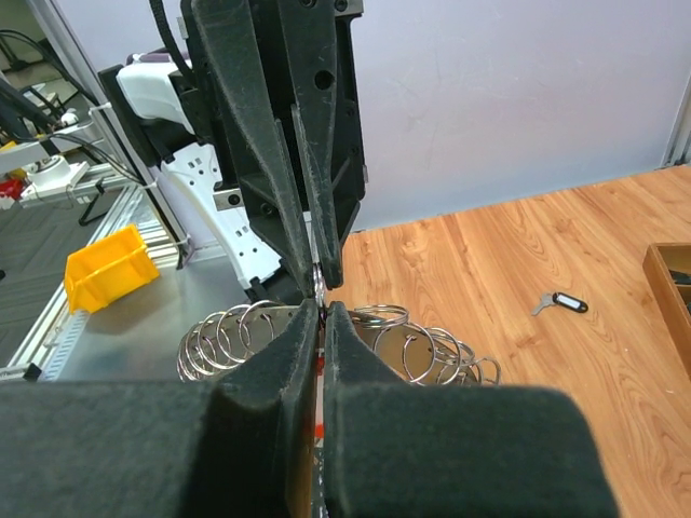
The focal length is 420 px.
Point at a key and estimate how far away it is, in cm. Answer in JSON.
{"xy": [547, 299], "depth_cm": 62.0}
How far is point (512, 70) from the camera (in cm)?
72.1
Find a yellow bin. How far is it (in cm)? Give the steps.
Location: (109, 269)
Opposite edges: (66, 291), (146, 251)
Size in the image = sqrt((146 - 66)^2 + (291 - 251)^2) = 89 px
True size: about 17.4 cm
Distance = focal length * true size / size in the image = 420 * 17.4 / 89 = 82.1 cm
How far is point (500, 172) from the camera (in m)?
0.840
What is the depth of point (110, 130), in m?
0.712
